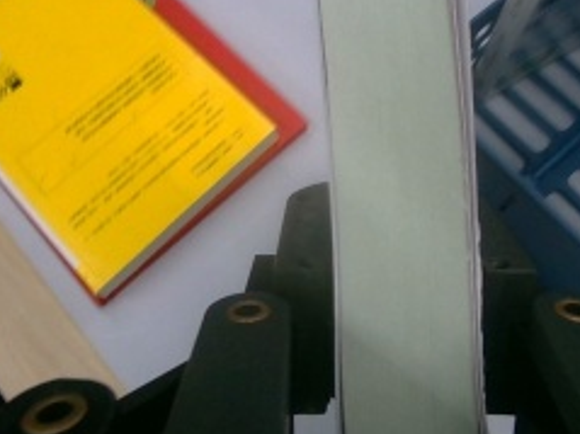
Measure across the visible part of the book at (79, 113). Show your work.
True size ≈ 17.2 cm
Opposite edges: (0, 182), (195, 15)
Apparent size = √((195 − 0)² + (182 − 15)²) = 257 px
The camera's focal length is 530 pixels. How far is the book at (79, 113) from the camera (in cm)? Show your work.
Distance = focal length × true size / apparent size = 530 × 17.2 / 257 = 35.5 cm
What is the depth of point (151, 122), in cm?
33.7
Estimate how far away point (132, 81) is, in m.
0.35
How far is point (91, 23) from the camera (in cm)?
36.2
